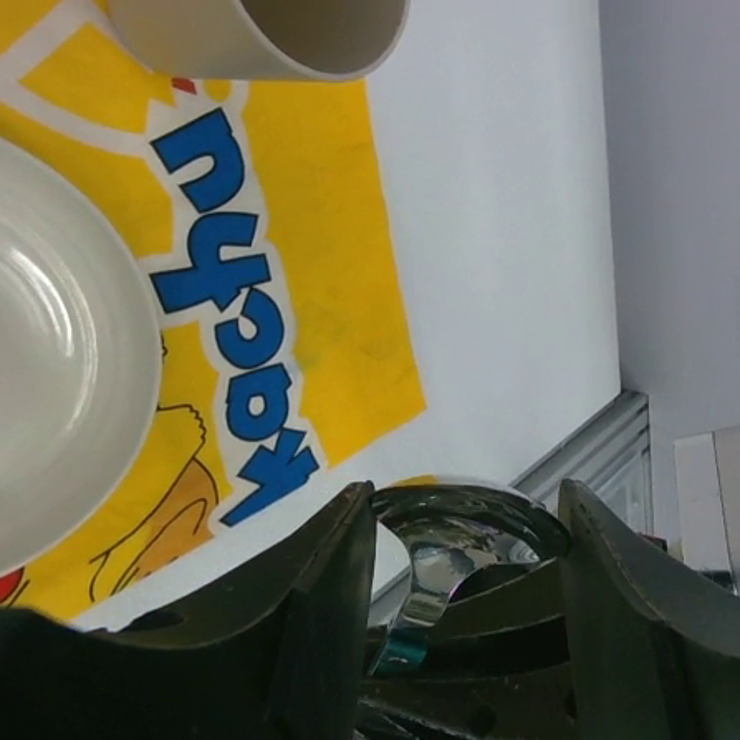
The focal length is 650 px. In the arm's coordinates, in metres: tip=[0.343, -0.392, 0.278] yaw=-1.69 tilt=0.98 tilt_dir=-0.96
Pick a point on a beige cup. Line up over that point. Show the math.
Beige cup: pixel (239, 40)
Going straight down, the gripper lands at: (90, 344)
Gap right in the picture ≈ 0.032 m
Gap up in the picture ≈ 0.120 m
Picture right, in the arm's axes = (cos(yaw), sin(yaw)) = (cos(-1.69), sin(-1.69)) = (-0.119, -0.993)
Picture up, in the arm's axes = (-sin(yaw), cos(yaw)) = (0.993, -0.119)
Move = gap right × picture right + gap up × picture up = 0.032 × (-0.119, -0.993) + 0.120 × (0.993, -0.119) = (0.115, -0.046) m
New position = tip + move = (0.343, -0.392) + (0.115, -0.046) = (0.458, -0.438) m
Length of the move = √(0.115² + (-0.046)²) = 0.124 m
Lined up before the move (within 0.02 m)? 0.124 ≥ 0.02, so no
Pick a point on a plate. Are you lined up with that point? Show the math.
Plate: pixel (40, 330)
Going straight down, the gripper lands at: (90, 344)
Gap right in the picture ≈ -0.019 m
Gap up in the picture ≈ 0.009 m
Picture right, in the arm's axes = (cos(yaw), sin(yaw)) = (cos(-1.69), sin(-1.69)) = (-0.119, -0.993)
Picture up, in the arm's axes = (-sin(yaw), cos(yaw)) = (0.993, -0.119)
Move = gap right × picture right + gap up × picture up = -0.019 × (-0.119, -0.993) + 0.009 × (0.993, -0.119) = (0.011, 0.018) m
New position = tip + move = (0.343, -0.392) + (0.011, 0.018) = (0.354, -0.374) m
Length of the move = √(0.011² + 0.018²) = 0.021 m
Lined up (within 0.02 m)? 0.021 ≥ 0.02, so no
